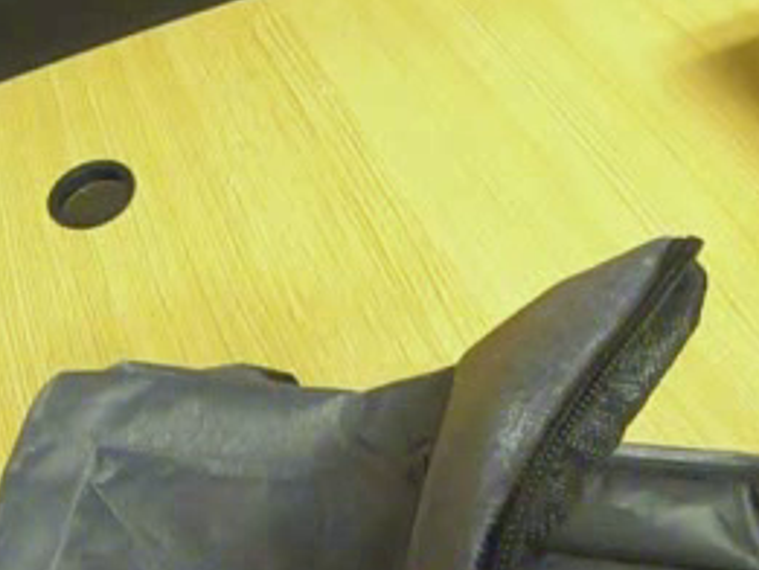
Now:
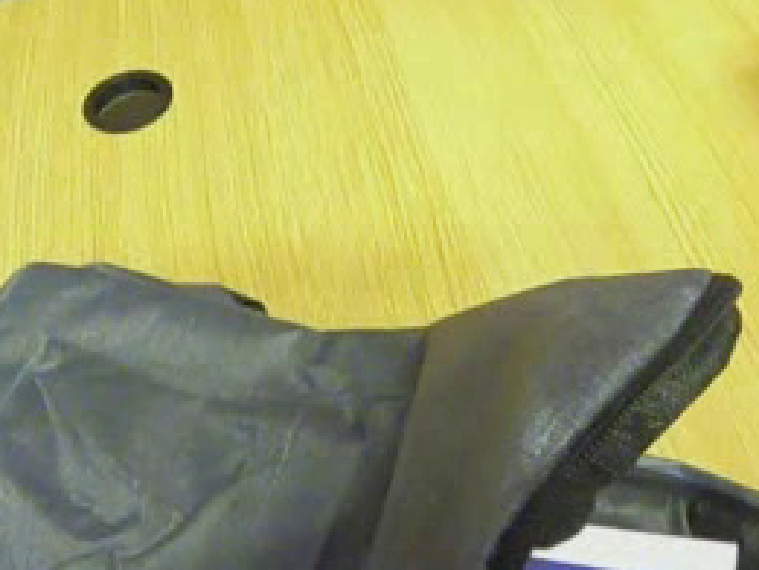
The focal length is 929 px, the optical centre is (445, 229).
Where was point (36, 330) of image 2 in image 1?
[81, 440]
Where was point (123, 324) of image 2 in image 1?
[167, 420]
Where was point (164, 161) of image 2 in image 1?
[142, 247]
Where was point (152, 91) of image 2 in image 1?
[113, 179]
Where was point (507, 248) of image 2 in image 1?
[497, 275]
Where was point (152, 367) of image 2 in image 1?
[208, 459]
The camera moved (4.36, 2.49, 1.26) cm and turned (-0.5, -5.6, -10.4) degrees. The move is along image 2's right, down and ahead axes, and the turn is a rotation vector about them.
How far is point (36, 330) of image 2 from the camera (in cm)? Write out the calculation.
In image 1: (81, 440)
Lens distortion: too large to triangulate
Depth by eye ~ 41.2 cm
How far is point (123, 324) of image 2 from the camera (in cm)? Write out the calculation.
In image 1: (167, 420)
Lens distortion: too large to triangulate
Depth by eye ~ 41.2 cm
